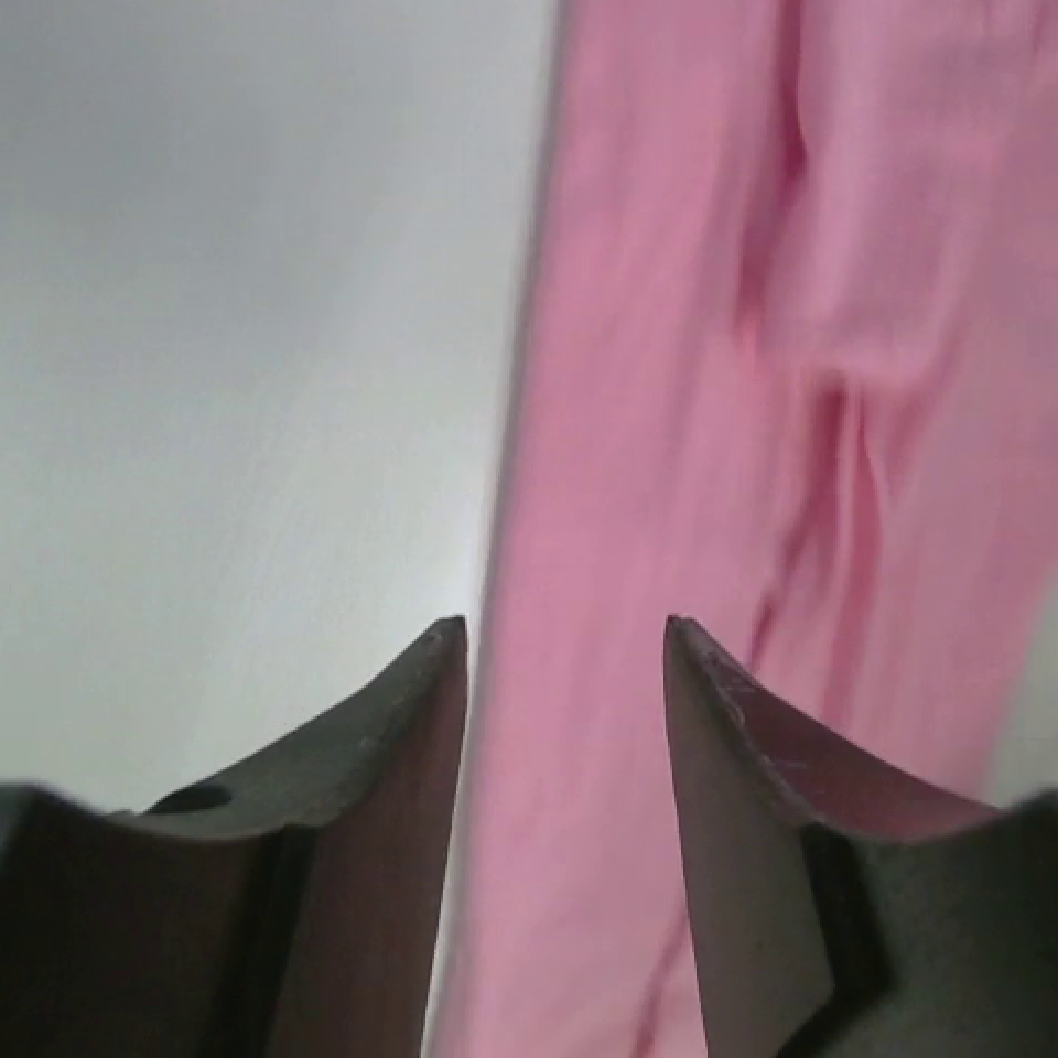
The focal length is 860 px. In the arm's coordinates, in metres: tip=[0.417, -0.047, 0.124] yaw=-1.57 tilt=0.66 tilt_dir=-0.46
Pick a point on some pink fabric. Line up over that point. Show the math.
Pink fabric: at (858, 247)
Going straight down, the gripper lands at: (448, 488)
Error right in the picture ≈ 0.125 m
Error up in the picture ≈ 0.061 m
Picture right, in the arm's axes = (cos(yaw), sin(yaw)) = (cos(-1.57), sin(-1.57)) = (0.001, -1.000)
Picture up, in the arm's axes = (-sin(yaw), cos(yaw)) = (1.000, 0.001)
Move = error right * picture right + error up * picture up = 0.125 * (0.001, -1.000) + 0.061 * (1.000, 0.001) = (0.061, -0.125) m
New position = tip + move = (0.417, -0.047) + (0.061, -0.125) = (0.478, -0.172) m
Distance to move = sqrt(0.061^2 + (-0.125)^2) = 0.139 m
Lined up to begin with (within 0.02 m)? 0.139 >= 0.02, so no
